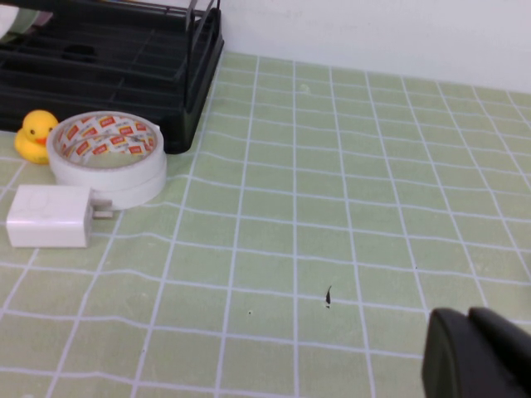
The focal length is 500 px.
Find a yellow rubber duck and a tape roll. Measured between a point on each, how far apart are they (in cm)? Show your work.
Yellow rubber duck: at (39, 122), depth: about 42.8 cm
Tape roll: at (109, 152), depth: about 46.0 cm
Gap across the image: about 5.4 cm
Depth gap = 46.0 - 42.8 = 3.2 cm
Straight-line distance = sqrt(gap across the image^2 + depth gap^2) = sqrt(5.4^2 + 3.2^2) = 6.3 cm
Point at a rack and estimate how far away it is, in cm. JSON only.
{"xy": [143, 60], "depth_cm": 58.5}
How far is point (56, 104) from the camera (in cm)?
46.1
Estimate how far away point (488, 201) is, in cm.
49.5
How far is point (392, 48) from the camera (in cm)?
66.8
